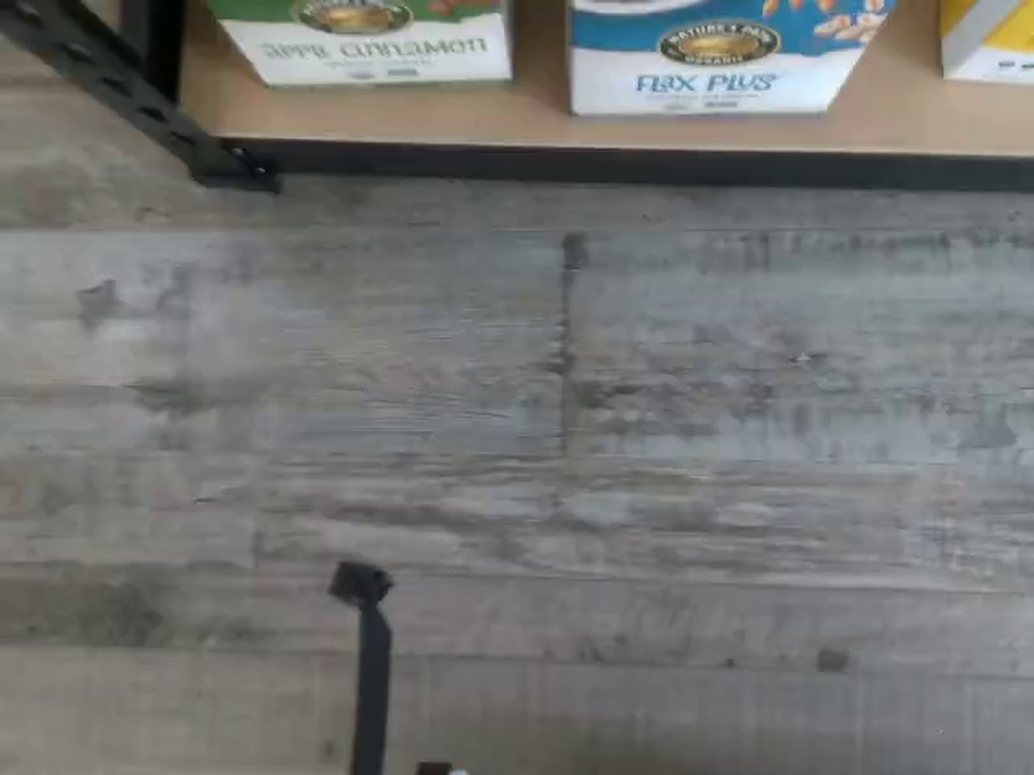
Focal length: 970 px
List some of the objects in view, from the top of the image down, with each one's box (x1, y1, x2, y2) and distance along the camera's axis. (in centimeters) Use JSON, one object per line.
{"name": "blue cereal box", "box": [569, 0, 895, 115], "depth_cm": 42.1}
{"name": "green cereal box", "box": [208, 0, 512, 86], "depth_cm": 44.5}

